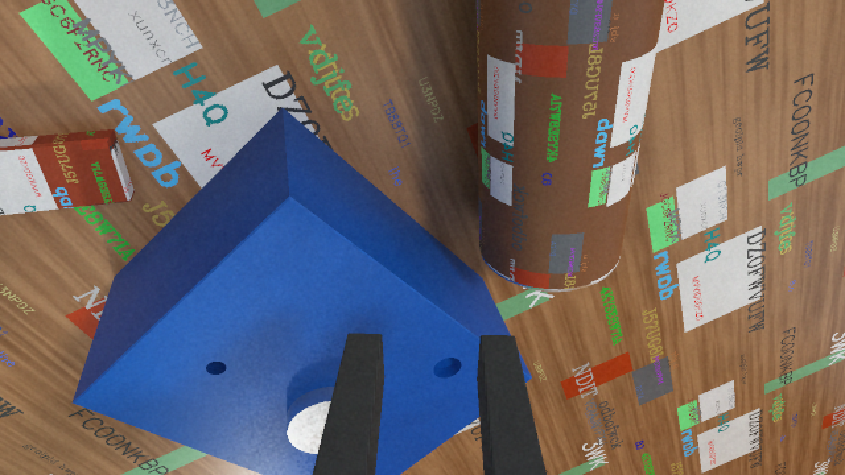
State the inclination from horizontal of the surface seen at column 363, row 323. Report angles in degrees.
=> 0
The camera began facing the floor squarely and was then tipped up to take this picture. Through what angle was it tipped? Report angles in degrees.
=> 37
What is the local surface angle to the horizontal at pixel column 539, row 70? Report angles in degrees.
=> 39
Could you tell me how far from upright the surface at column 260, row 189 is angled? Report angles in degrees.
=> 0
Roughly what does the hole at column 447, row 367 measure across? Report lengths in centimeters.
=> 1
